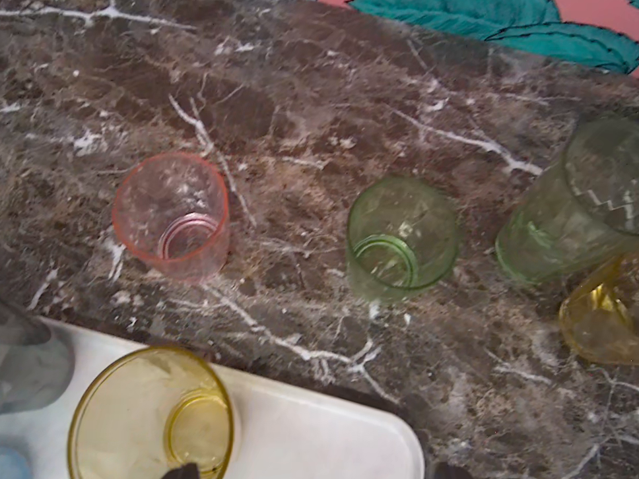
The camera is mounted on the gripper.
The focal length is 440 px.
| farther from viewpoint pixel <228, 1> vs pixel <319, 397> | Pixel <228, 1>. |
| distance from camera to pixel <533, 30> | 509 millimetres. |
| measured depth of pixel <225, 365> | 377 millimetres. |
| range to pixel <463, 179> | 451 millimetres. |
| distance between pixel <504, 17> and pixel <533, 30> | 38 millimetres. |
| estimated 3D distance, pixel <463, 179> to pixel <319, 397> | 245 millimetres. |
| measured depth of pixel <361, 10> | 537 millimetres. |
